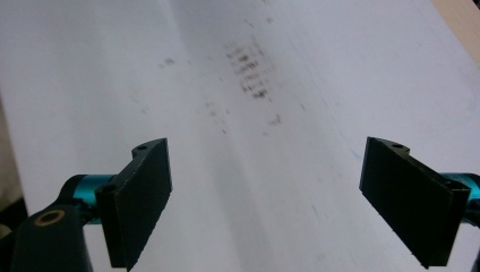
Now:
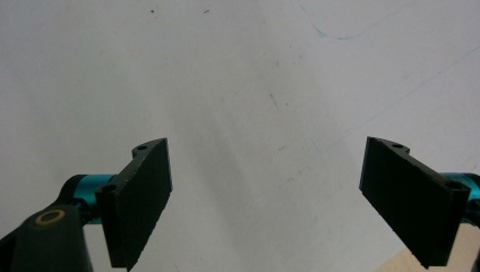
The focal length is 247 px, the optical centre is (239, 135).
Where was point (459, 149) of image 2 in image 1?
out of view
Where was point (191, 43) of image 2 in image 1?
[251, 158]
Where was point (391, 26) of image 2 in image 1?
[418, 154]
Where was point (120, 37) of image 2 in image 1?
[197, 150]
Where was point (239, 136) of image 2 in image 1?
[283, 240]
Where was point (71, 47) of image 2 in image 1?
hidden
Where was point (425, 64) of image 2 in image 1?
hidden
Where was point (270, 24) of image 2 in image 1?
[314, 147]
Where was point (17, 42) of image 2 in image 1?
[125, 148]
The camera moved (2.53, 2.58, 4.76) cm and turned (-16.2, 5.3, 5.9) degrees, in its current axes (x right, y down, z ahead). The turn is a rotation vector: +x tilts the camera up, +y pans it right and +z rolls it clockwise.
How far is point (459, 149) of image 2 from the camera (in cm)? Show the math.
Match in image 1: out of view, so can't triangulate
Depth by eye ≈ 24.2 cm
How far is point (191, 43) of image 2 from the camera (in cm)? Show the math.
Match in image 1: (251, 158)
Lens distortion: small
Corrected for the turn = (251, 158) rotated by (16.2, -5.3, -5.9) degrees = (227, 87)
Shift in y = 87 − 43 = 44 px
Pixels from centre = 87 − 135 = -48 px
Depth = (focal length × move down − pixels from centre × move ahead) / shift = (247 × 2.58 − (-48) × 4.76) / 44 = (637.26 − (-228.48)) / 44 = 865.74 / 44 = 19.7 cm
